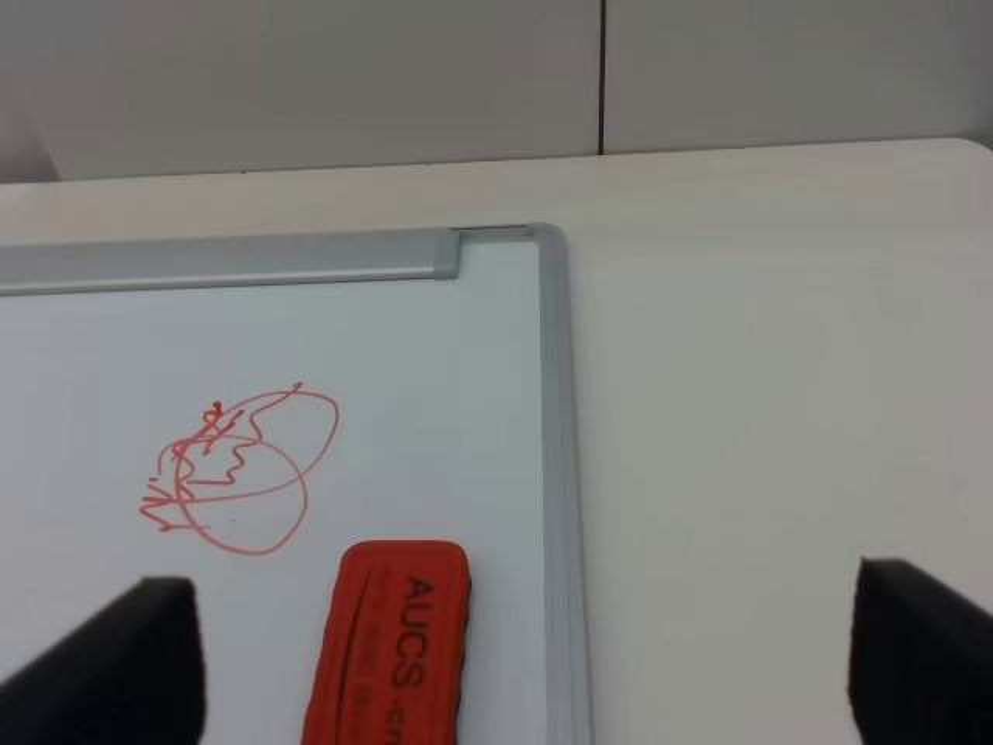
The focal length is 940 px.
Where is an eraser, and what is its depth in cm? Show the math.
Pixel: (387, 643)
Endpoints: (323, 637), (462, 652)
Size in the image = sqrt((462 - 323)**2 + (652 - 637)**2) = 140 px
Real size ~ 5.8 cm
Distance = focal length * real size / size in the image = 940 * 5.8 / 140 = 38.9 cm
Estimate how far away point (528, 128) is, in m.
0.66
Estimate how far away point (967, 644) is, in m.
0.10
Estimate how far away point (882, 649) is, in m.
0.11
